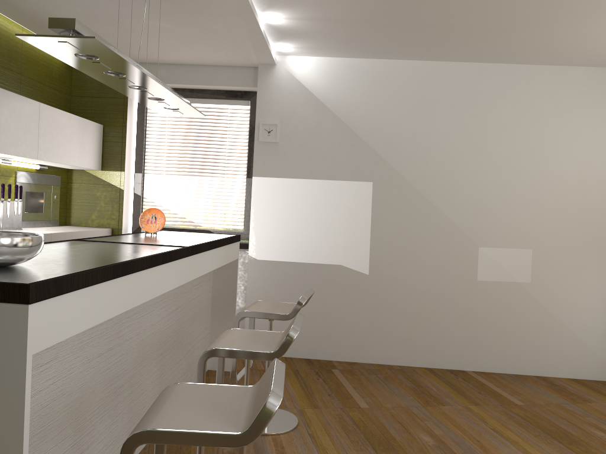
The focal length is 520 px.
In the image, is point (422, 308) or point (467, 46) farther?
point (422, 308)

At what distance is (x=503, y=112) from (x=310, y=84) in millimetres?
1730

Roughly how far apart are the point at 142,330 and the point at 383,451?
1.54m

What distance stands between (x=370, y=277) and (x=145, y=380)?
7.93 feet

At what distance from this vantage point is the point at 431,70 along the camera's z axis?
184 inches

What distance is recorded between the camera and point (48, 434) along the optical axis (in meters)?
1.91

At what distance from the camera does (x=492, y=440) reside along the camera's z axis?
3.27m

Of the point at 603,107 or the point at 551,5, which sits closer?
the point at 551,5

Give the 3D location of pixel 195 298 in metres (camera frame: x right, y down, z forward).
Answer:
(-0.78, 0.52, 3.82)

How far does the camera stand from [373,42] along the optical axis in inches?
167

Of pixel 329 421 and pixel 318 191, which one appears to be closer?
pixel 329 421

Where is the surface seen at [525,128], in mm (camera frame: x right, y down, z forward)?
(1960, -869, 4630)

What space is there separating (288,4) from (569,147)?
278 cm

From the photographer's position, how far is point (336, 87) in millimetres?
4731

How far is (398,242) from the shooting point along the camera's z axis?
474cm

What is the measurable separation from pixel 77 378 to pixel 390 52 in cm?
358

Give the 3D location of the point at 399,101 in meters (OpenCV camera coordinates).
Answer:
(0.86, -1.12, 4.70)

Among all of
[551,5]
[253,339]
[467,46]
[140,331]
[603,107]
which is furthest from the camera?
[603,107]

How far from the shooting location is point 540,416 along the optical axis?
371cm

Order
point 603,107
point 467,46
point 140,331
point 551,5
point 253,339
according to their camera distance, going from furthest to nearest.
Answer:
point 603,107, point 467,46, point 551,5, point 140,331, point 253,339

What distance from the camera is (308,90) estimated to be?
187 inches

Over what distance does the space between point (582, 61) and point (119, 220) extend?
438 centimetres

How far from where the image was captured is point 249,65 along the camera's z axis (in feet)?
15.9
